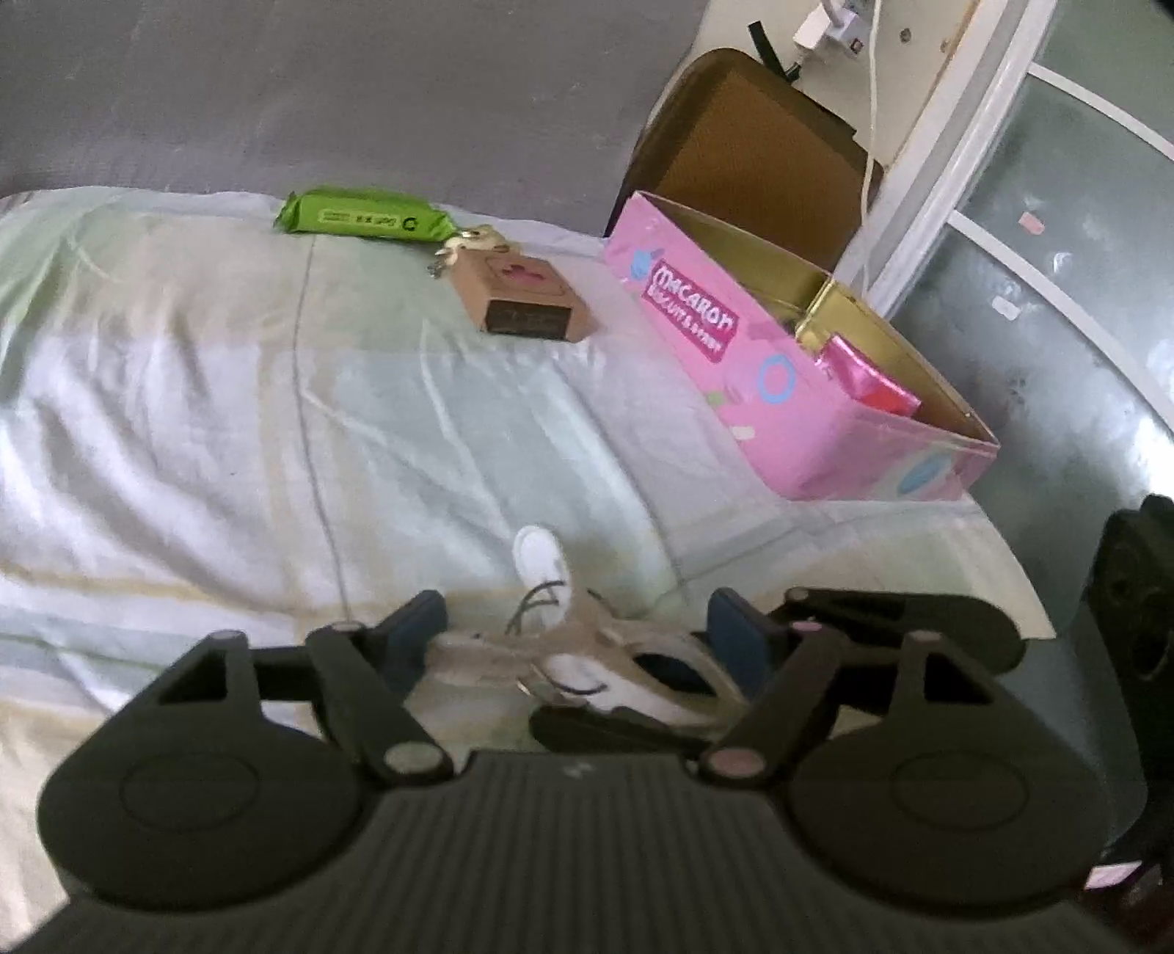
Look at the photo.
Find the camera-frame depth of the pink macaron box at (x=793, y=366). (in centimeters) 27.8 centimeters
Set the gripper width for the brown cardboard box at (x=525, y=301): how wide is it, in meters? 0.076 meters
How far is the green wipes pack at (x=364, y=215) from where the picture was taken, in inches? 11.7 inches
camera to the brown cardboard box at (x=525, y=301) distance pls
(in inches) 11.4 inches
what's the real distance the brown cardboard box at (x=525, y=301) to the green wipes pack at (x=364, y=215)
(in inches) 4.9 inches
